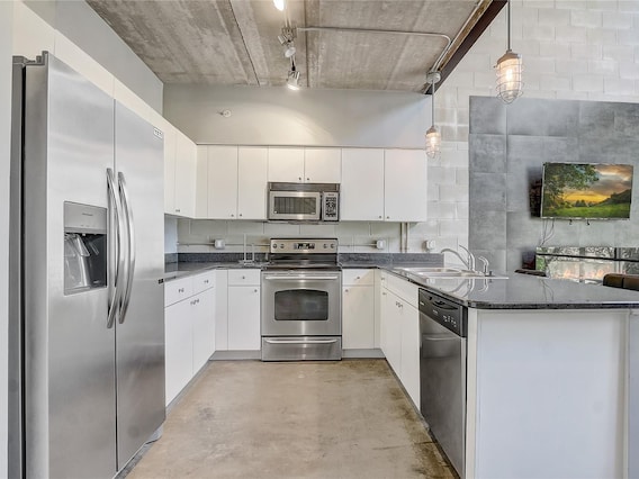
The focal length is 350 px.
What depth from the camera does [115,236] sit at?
155 cm

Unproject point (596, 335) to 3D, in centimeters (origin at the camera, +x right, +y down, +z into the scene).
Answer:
(116, 40, 140)

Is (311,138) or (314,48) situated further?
(311,138)

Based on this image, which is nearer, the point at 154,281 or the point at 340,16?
the point at 154,281

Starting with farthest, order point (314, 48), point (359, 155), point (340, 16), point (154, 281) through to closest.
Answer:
1. point (359, 155)
2. point (314, 48)
3. point (340, 16)
4. point (154, 281)

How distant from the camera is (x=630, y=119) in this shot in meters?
3.99

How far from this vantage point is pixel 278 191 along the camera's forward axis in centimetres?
360

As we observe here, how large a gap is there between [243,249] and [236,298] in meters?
0.69

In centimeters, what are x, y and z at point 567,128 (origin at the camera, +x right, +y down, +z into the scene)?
(292, -130, 394)

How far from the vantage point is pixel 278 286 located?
338 centimetres

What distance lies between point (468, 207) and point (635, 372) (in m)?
2.74

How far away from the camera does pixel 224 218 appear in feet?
11.9

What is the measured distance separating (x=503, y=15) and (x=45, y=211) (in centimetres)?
478

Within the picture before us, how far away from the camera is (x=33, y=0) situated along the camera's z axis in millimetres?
1927

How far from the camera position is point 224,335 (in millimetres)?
3382

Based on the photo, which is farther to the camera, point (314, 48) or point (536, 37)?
point (536, 37)

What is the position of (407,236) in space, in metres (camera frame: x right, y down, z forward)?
(1.02, -0.03, 3.92)

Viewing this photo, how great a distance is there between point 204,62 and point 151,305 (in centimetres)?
234

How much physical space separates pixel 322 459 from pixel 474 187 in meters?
3.24

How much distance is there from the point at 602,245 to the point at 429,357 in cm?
342

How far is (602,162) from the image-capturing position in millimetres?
3942

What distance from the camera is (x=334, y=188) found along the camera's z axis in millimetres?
3613

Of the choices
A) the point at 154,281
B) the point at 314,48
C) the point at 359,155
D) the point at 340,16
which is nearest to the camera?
the point at 154,281
